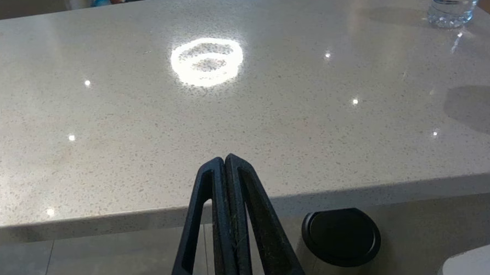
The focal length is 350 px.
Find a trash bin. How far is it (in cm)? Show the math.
Position in the image: (340, 230)
Edge pixels: (314, 265), (376, 254)
Span in pixels = sqrt((376 - 314)**2 + (265 - 254)**2) = 63 px
Actual span ~ 15.7 cm
Depth = focal length * actual span / span in pixels = 350 * 15.7 / 63 = 87.2 cm
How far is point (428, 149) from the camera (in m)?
0.41
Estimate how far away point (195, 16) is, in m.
0.69
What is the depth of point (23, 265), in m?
1.28
